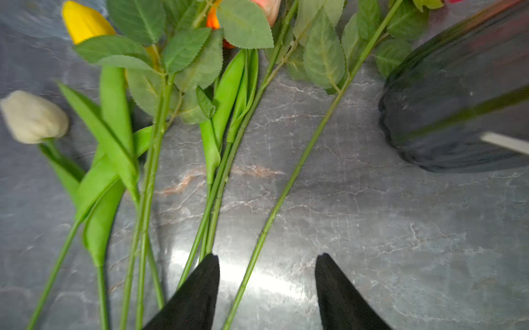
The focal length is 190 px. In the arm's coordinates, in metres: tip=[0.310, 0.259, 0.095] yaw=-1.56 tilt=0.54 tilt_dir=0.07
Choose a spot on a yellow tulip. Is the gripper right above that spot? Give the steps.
Yellow tulip: pixel (87, 24)
Where the gripper would land: (269, 224)
Gap right in the image ≈ -0.152 m
Gap up in the image ≈ 0.158 m
Image right, in the arm's axes = (cos(yaw), sin(yaw)) = (cos(-1.56), sin(-1.56)) = (0.011, -1.000)
Image up, in the arm's axes = (-sin(yaw), cos(yaw)) = (1.000, 0.011)
Move = gap right × image right + gap up × image up = -0.152 × (0.011, -1.000) + 0.158 × (1.000, 0.011) = (0.156, 0.154) m
Target = tip + move = (0.310, 0.259) + (0.156, 0.154) = (0.466, 0.413) m
Distance to move = √(0.156² + 0.154²) = 0.219 m
Lined up (within 0.02 m)? 0.219 ≥ 0.02, so no
